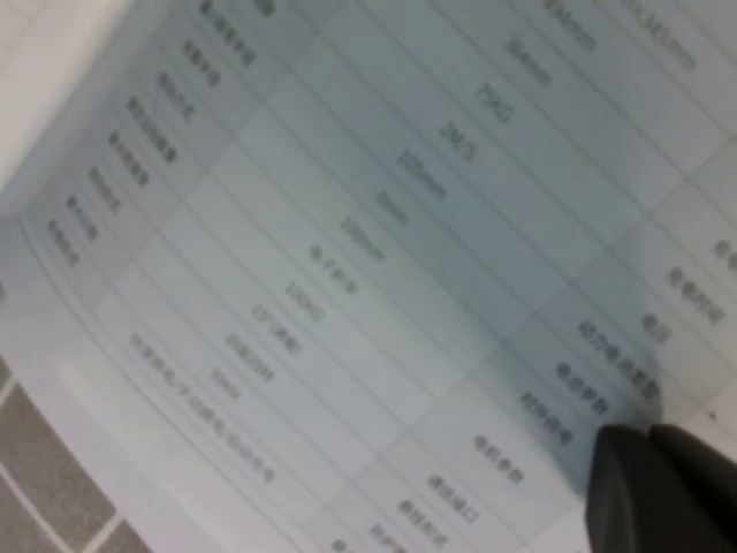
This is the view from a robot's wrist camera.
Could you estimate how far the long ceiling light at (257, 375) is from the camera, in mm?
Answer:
I can't see the long ceiling light here.
What is the distance between the camera and the spot at (191, 196), in mm?
Answer:
The range from the camera to the spot at (191, 196) is 150 millimetres.
